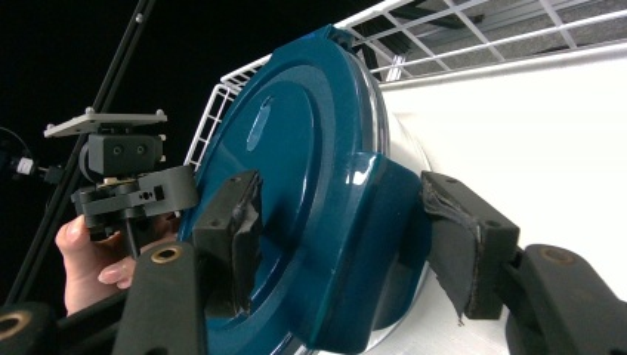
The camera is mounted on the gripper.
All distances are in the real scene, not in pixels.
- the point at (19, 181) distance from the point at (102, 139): 91.7 centimeters
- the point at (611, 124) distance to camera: 10.2 centimeters
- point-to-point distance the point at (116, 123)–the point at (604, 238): 27.4 centimeters
